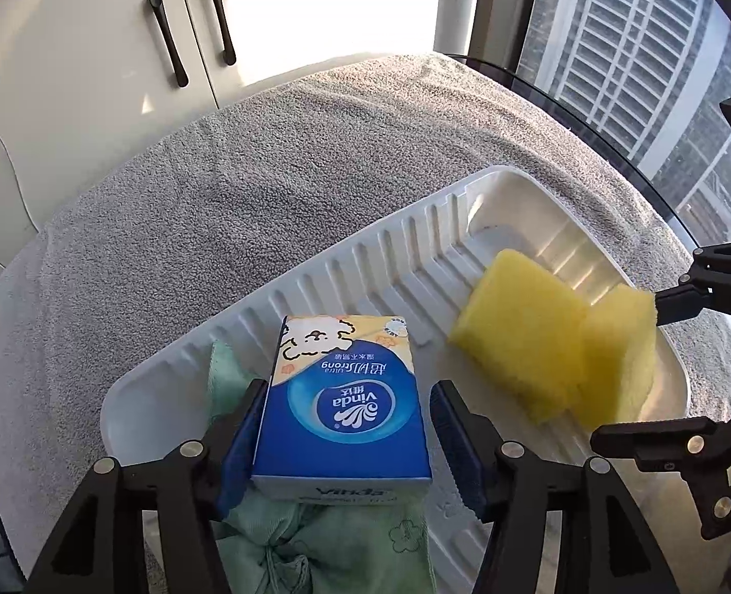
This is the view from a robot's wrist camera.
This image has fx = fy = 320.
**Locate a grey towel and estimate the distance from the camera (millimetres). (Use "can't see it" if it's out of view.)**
(x=249, y=172), 206 mm

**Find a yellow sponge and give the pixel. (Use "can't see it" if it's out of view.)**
(x=615, y=357)

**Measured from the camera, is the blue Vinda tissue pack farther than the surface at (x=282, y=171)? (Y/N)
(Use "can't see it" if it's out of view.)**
N.

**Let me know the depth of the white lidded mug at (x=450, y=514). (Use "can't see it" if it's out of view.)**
can't see it

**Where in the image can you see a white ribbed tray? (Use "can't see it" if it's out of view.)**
(x=404, y=233)

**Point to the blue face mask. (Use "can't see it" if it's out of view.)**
can't see it

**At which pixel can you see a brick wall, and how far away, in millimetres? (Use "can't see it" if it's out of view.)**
can't see it

